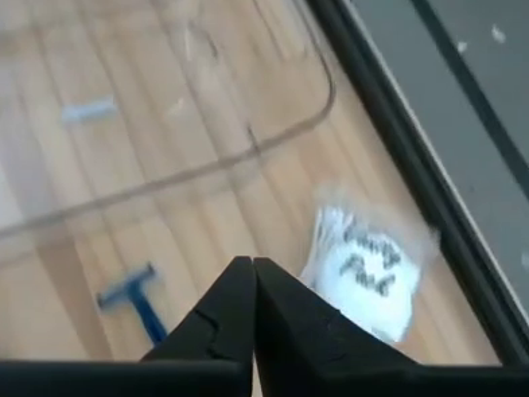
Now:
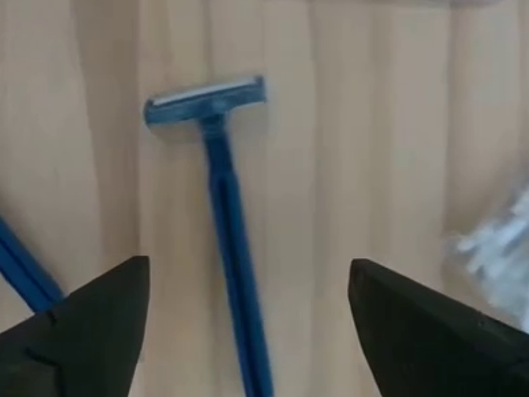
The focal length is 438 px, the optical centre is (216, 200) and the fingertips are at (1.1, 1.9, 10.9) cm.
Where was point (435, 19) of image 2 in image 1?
[229, 201]
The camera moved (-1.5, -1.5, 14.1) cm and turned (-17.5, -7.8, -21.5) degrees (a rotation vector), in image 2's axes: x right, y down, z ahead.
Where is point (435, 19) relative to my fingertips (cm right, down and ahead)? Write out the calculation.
Same point in image 1: (229, 201)
Lens distortion: small
Without the rotation = (229, 201) rotated by (17.5, 7.8, 21.5) degrees = (315, 82)
Parallax in x = 315 − 435 = -120 px
Pixels from centre = 315 − 216 = 99 px
Depth = (focal length × move right − pixels from centre × move ahead) / parallax = (438 × (-1.5) − 99 × 14.1) / (-120) = (-657 − 1395.9) / (-120) = -2052.9 / (-120) = 17.1 cm
Right of the camera = (x − centre x) × depth / focal length = (435 − 216) × 17.1 / 438 = 8.6 cm
Down from the camera = (y − centre y) × depth / focal length = (19 − 200) × 17.1 / 438 = -7.1 cm
Offset = (right, down, depth) − fingertips = (8.6, -7.1, 17.1) − (1.1, 1.9, 10.9) = (7.5, -9.0, 6.2) cm
Between the fingers? no
